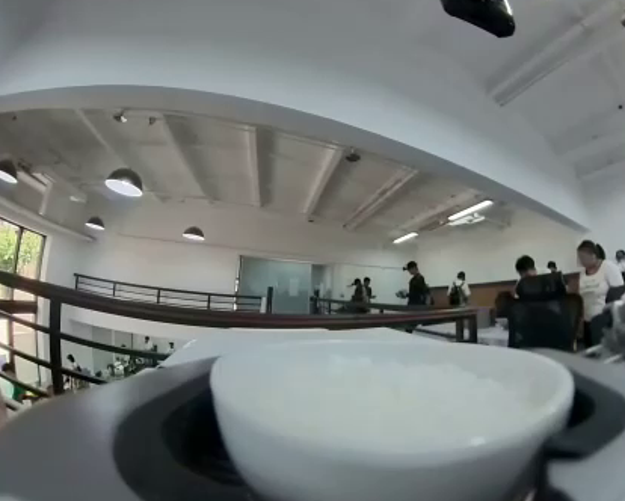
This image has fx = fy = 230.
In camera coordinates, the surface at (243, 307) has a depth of 16.9 feet.
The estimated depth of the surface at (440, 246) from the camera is 14.9 feet.
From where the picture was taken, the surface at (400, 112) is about 4.8 feet away.
